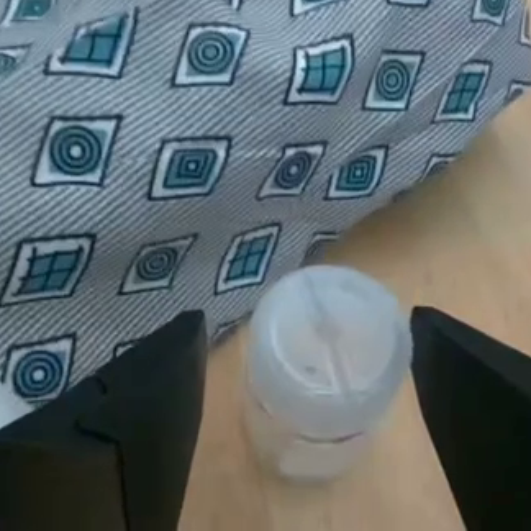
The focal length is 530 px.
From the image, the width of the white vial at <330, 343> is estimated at 3.2 centimeters.
